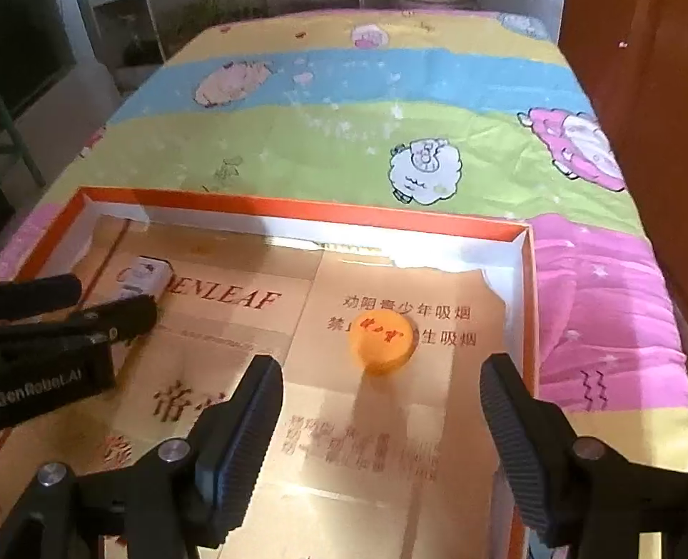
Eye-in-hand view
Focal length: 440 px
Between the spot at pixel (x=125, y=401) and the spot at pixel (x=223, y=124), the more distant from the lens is the spot at pixel (x=223, y=124).
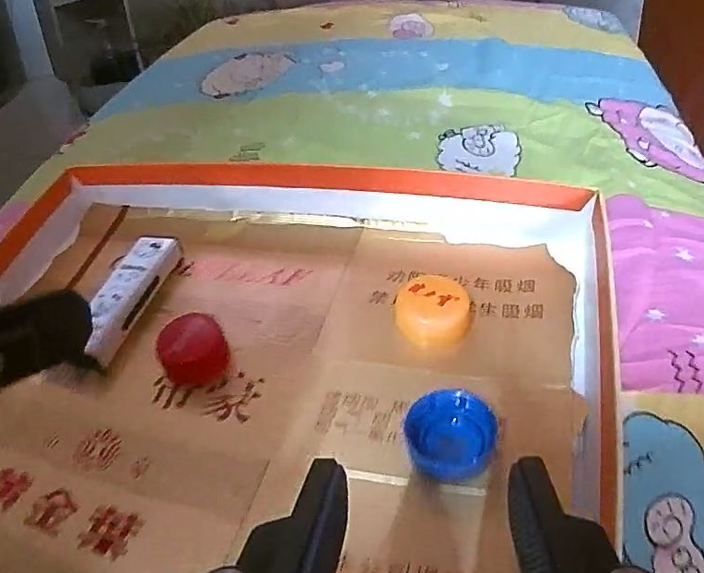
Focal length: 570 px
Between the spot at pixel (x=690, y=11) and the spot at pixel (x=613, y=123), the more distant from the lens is the spot at pixel (x=690, y=11).
